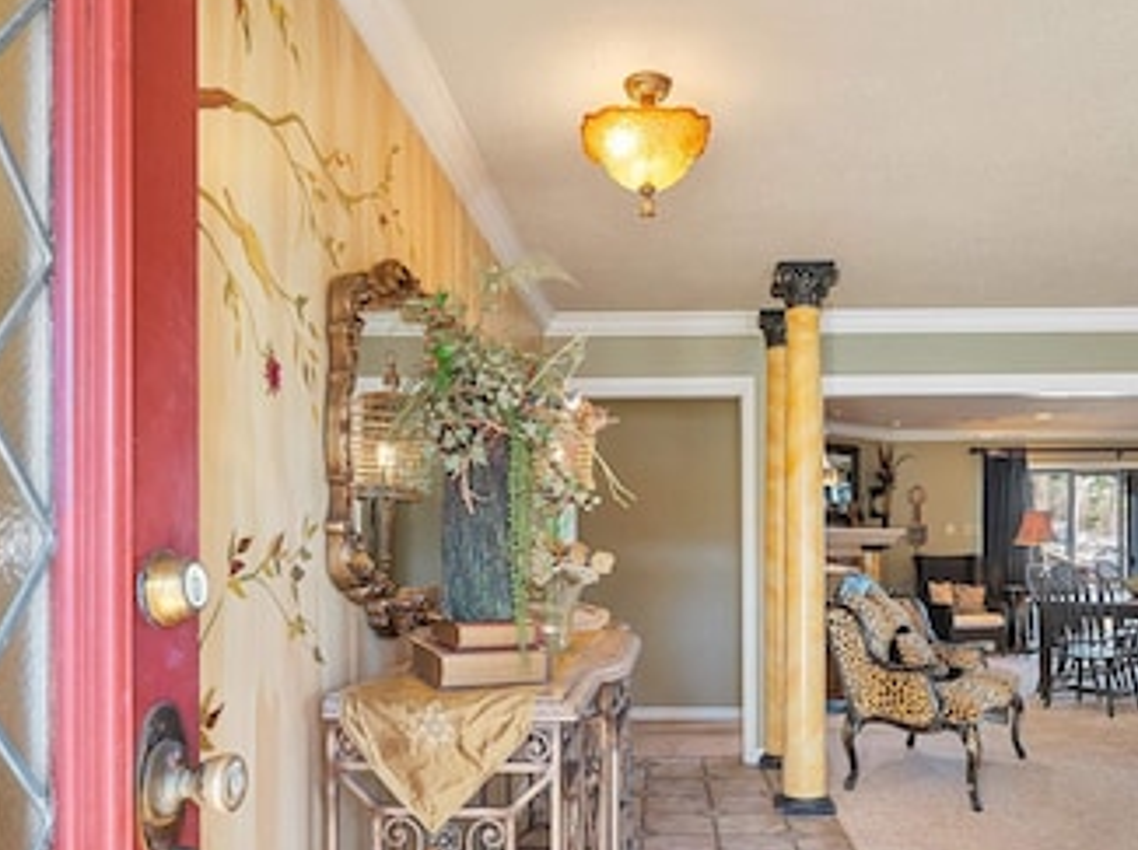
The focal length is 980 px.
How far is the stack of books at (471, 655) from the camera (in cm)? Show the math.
Edge pixels: (410, 655), (549, 655)
Actual size ≈ 27.2 cm
Size in pixels = 549 - 410 = 139 px
Distance = focal length · actual size / size in pixels = 980 · 27.2 / 139 = 191.8 cm
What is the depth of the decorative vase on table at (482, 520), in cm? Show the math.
Edge pixels: (494, 441), (502, 622)
Actual size ≈ 35.9 cm
Size in pixels = √((502 - 494)² + (622 - 441)²) = 181 px
Distance = focal length · actual size / size in pixels = 980 · 35.9 / 181 = 194.4 cm
